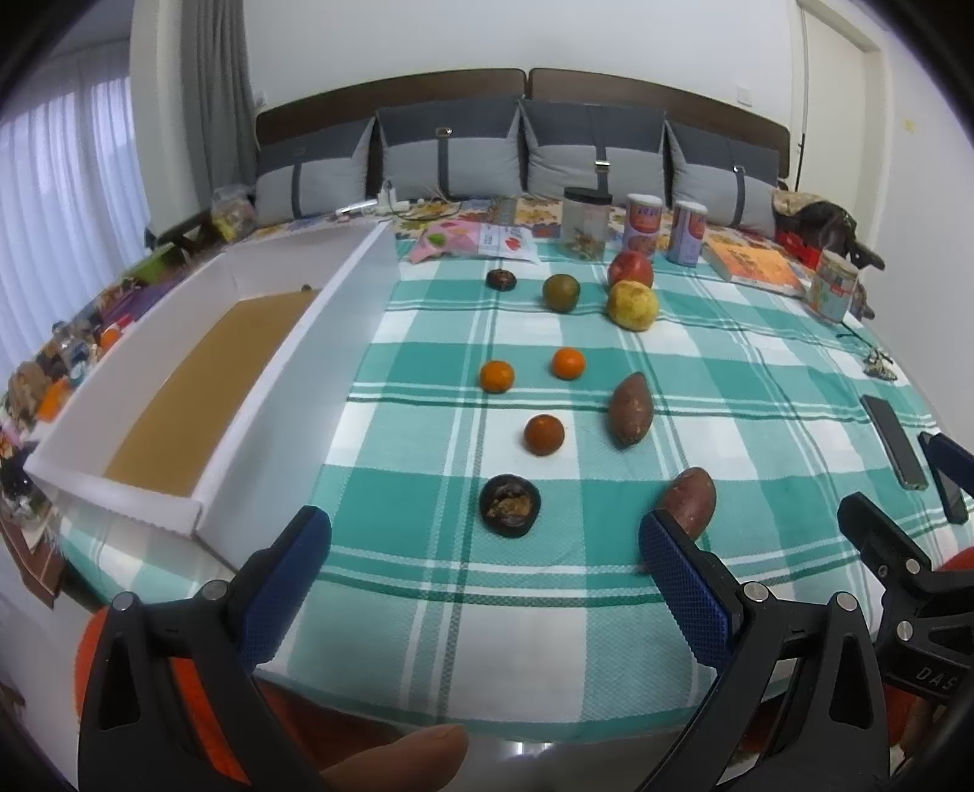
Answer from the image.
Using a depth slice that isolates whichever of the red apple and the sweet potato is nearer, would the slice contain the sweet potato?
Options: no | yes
yes

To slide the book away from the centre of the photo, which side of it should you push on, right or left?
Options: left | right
left

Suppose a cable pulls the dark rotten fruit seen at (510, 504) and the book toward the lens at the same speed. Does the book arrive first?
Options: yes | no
no

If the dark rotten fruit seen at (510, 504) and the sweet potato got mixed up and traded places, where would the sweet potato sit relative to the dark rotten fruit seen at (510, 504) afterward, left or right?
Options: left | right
left

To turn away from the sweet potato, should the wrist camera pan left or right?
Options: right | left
left

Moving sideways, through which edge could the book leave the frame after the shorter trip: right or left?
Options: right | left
right

